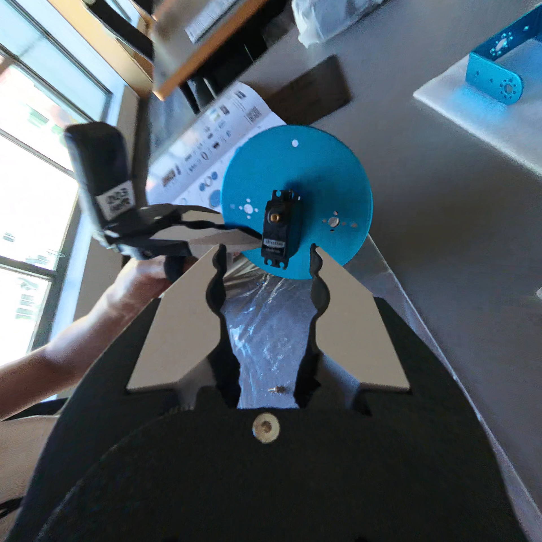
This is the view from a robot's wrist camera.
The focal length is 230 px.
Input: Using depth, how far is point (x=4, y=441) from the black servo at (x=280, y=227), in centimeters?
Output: 49.0 cm
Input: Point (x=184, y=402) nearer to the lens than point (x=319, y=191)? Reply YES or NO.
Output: YES
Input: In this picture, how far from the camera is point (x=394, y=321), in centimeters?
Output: 8.1 cm
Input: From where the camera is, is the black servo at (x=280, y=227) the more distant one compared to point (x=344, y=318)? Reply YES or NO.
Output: YES
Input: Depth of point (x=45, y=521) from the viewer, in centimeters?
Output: 4.1 cm
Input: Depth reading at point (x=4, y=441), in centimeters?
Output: 31.6 cm
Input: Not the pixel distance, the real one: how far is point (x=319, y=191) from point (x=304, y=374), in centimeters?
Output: 15.3 cm
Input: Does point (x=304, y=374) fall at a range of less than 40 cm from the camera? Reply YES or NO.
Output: YES
